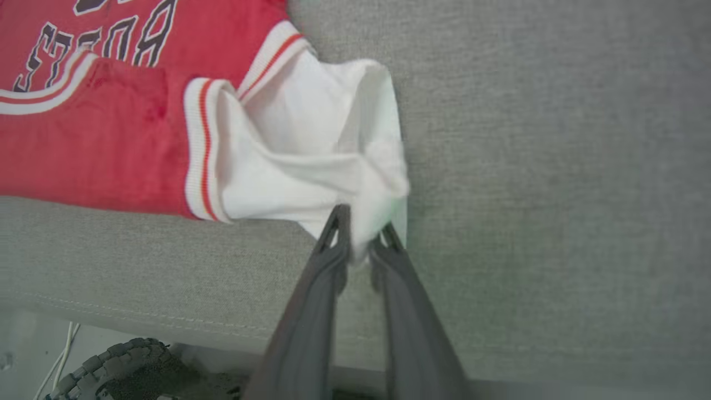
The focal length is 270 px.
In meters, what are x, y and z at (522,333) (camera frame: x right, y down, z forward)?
(0.070, 0.057, 0.110)

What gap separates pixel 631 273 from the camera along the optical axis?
10.1cm

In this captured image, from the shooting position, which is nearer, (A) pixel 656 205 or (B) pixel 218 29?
(A) pixel 656 205

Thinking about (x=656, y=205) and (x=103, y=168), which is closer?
(x=656, y=205)

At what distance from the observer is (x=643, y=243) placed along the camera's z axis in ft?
0.325

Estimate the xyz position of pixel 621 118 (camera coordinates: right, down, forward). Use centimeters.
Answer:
(10.4, -3.0, 10.0)

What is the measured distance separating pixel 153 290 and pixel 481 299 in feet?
0.584

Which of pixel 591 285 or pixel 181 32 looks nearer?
pixel 591 285

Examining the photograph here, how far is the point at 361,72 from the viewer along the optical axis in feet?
0.381

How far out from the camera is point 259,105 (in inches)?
5.20

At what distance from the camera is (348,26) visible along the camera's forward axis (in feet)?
0.425

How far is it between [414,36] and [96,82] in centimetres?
17.7

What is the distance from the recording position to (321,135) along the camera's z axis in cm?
12.3

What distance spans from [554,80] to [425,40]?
0.181ft

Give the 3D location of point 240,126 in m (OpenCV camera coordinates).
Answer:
(-0.050, -0.031, 0.120)

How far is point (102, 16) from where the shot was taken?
0.174 m

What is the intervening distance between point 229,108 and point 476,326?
142 mm

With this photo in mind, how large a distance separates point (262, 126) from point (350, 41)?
59 mm

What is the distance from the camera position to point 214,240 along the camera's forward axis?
0.487 ft

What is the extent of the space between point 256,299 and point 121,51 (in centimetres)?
17.4

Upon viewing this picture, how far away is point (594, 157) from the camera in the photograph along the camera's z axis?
104 millimetres
